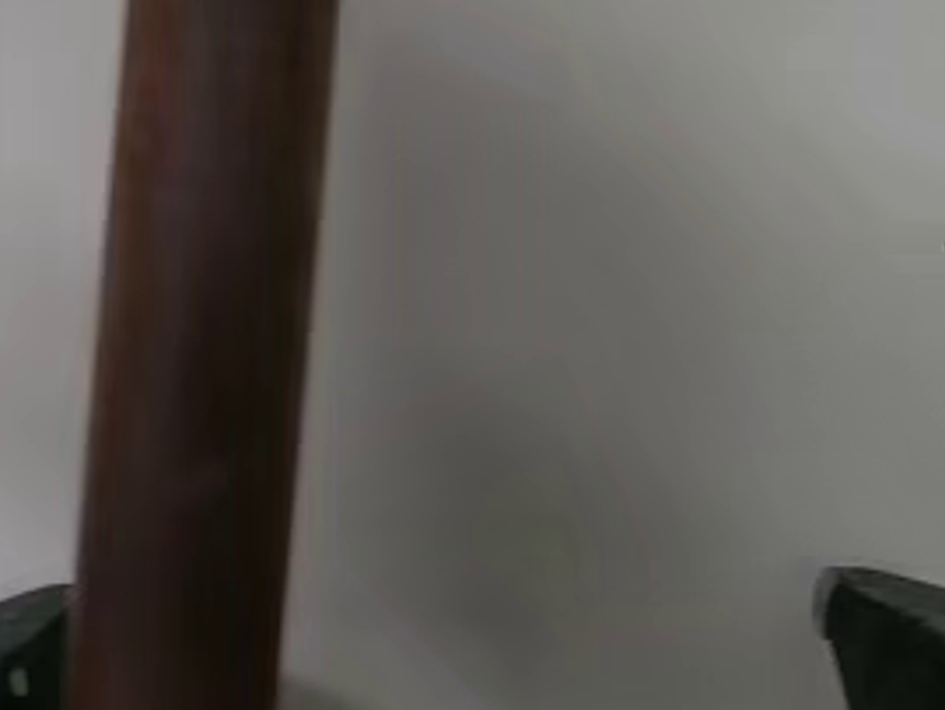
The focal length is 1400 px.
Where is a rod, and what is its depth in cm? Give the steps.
Pixel: (211, 365)
Edges: (85, 490), (291, 508)
Apparent size = sqrt((291 - 85)^2 + (508 - 490)^2) = 207 px
True size ≈ 1.1 cm
Distance = focal length * true size / apparent size = 1400 * 1.1 / 207 = 7.4 cm
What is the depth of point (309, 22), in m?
0.074
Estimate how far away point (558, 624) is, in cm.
10.8
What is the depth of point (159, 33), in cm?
7.3
